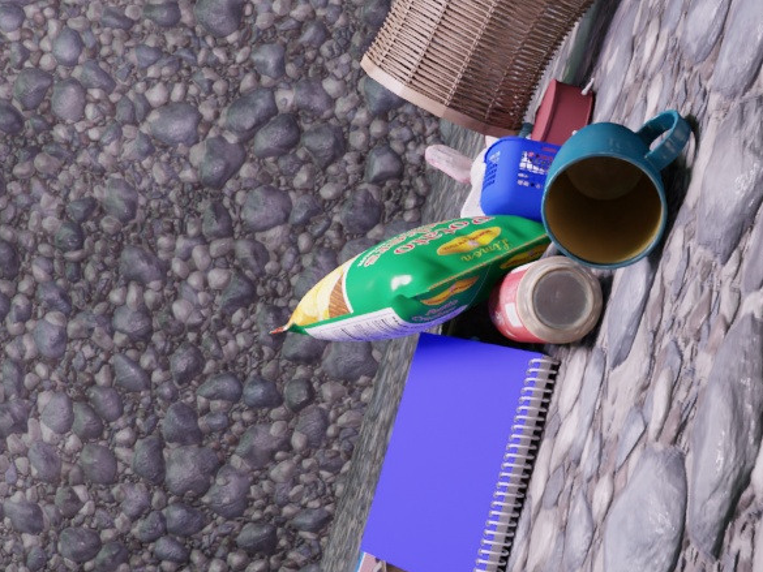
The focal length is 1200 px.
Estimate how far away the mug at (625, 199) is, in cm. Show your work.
Opposite edges: (612, 122), (612, 269)
Physical size ≈ 10.2 cm
Size in pixels = 269 - 122 = 147 px
Distance from the camera = focal length × physical size / size in pixels = 1200 × 10.2 / 147 = 83.3 cm
